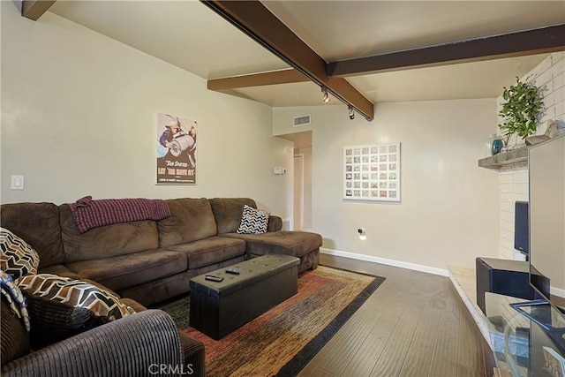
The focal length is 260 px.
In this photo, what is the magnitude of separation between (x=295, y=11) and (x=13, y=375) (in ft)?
7.38

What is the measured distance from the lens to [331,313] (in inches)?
97.0

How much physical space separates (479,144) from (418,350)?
8.95 ft

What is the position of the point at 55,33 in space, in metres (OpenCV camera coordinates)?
(-2.15, -1.47, 2.50)

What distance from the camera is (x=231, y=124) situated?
4.41 metres

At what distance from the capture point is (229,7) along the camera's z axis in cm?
159

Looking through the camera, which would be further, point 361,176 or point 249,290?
point 361,176

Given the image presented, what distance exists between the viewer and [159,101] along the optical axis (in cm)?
338

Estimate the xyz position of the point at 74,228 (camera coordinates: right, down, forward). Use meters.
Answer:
(-1.92, 0.37, 2.44)

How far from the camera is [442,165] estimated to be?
11.9 ft

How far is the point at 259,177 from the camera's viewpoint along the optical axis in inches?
196

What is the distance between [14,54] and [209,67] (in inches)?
72.4

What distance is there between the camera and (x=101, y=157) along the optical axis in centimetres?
286

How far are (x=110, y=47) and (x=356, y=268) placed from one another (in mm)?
4097

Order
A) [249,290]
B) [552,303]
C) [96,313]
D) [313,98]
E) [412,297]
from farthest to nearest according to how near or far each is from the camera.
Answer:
1. [313,98]
2. [412,297]
3. [249,290]
4. [552,303]
5. [96,313]

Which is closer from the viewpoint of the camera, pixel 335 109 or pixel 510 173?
pixel 510 173

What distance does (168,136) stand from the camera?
346 cm

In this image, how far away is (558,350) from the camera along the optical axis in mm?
1221

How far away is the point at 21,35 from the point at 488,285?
14.6 ft

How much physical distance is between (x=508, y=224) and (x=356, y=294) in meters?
1.90

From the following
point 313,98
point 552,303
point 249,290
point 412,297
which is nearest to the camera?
point 552,303

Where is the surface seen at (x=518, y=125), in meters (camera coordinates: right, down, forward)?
(2.19, -0.58, 2.45)

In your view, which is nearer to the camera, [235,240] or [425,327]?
[425,327]
